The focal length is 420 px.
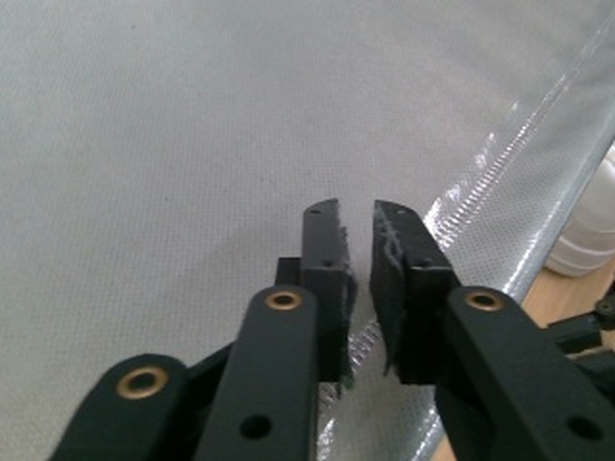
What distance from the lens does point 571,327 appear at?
0.716ft

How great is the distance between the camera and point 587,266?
31.6 cm

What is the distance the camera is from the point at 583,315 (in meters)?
0.22

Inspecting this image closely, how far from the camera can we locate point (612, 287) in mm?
227

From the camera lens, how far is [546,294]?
1.081 feet

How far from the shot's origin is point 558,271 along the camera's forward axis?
33.0cm
